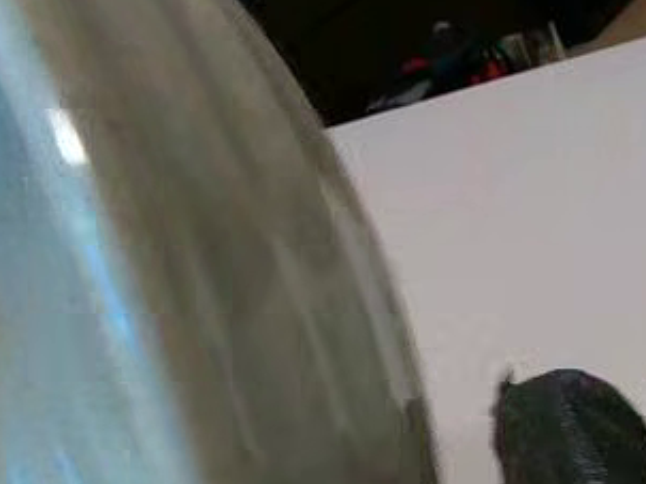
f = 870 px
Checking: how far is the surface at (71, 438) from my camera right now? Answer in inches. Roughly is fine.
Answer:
5 inches
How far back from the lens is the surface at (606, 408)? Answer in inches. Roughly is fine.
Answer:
3 inches
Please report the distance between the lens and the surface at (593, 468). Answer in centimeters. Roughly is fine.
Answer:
7 centimeters
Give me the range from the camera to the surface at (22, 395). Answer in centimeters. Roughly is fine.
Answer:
14 centimeters
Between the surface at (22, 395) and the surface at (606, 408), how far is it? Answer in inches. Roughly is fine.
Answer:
4 inches
